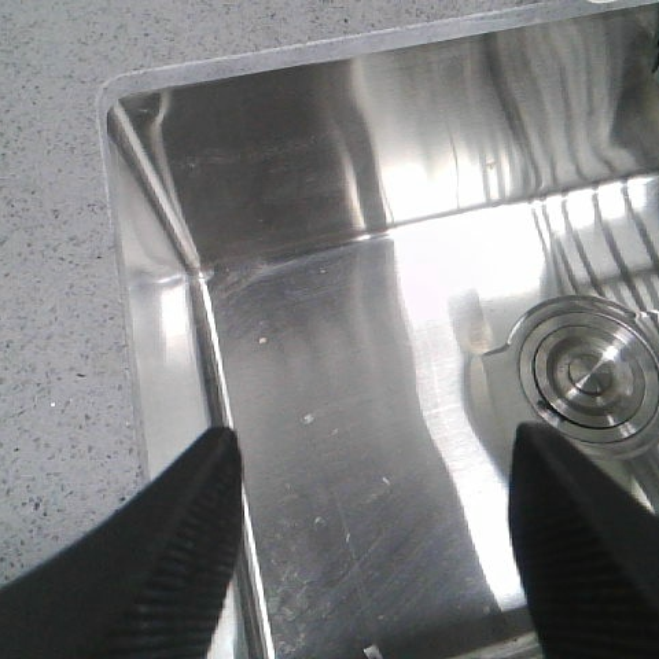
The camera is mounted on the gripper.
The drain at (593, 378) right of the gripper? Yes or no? yes
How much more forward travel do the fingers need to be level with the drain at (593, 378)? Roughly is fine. Estimated 14 inches.
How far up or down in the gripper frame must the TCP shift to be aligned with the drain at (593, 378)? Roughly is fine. Go 7 inches down.
